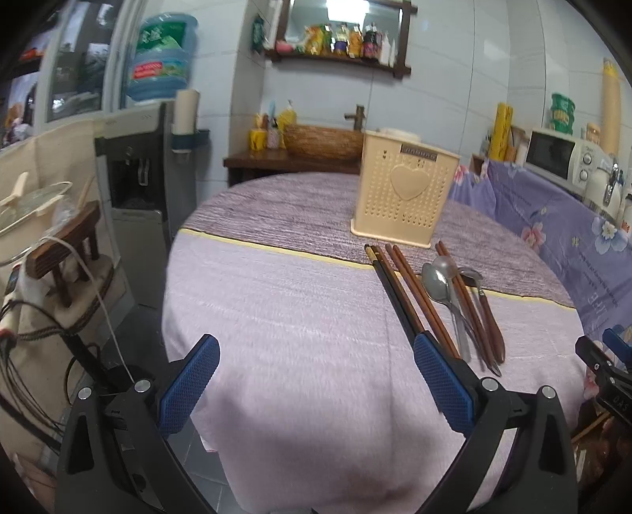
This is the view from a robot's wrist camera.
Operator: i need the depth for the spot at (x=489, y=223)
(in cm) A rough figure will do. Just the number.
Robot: 54
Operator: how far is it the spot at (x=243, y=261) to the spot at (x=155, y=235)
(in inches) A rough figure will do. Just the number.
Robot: 30
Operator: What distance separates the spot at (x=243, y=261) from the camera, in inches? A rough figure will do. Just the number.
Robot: 11
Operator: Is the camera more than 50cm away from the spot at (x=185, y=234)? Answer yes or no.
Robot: no
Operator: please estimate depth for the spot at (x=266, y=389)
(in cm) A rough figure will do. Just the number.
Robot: 15
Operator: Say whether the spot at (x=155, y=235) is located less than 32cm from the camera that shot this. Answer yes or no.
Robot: no
